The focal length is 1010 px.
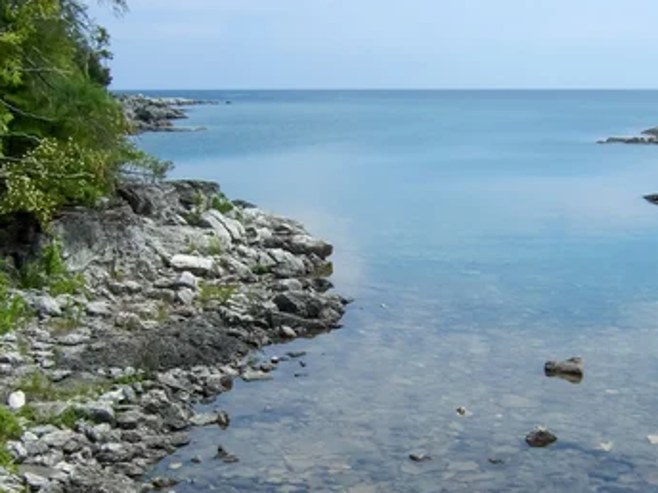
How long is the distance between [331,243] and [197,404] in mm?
17213

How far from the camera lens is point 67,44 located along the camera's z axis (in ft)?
66.9

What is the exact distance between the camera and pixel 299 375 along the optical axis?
17107 millimetres

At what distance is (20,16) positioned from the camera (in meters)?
4.78

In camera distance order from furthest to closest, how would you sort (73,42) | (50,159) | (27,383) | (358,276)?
(358,276), (73,42), (27,383), (50,159)

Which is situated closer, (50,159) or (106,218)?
(50,159)

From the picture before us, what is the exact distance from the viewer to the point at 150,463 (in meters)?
13.0

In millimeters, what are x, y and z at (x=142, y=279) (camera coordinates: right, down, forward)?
(-3877, 710, 21680)

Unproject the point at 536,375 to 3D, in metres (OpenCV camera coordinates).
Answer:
(3.50, 2.18, 16.83)

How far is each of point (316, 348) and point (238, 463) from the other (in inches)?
235

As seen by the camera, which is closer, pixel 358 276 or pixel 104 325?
pixel 104 325

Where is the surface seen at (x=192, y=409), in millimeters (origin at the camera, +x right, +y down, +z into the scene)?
(-2008, 2419, 15155)

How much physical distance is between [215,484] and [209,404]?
10.5 ft

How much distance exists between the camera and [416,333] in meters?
20.1

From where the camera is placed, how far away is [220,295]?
853 inches

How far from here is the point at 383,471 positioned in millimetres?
12743

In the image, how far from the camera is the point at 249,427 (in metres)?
14.5

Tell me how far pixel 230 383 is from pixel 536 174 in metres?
46.8

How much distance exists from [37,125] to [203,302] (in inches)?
183

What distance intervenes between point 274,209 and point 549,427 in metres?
27.5

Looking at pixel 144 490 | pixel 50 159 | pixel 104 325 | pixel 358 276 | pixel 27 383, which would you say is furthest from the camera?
pixel 358 276

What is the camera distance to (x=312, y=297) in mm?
21686

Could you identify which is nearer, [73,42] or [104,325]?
[104,325]
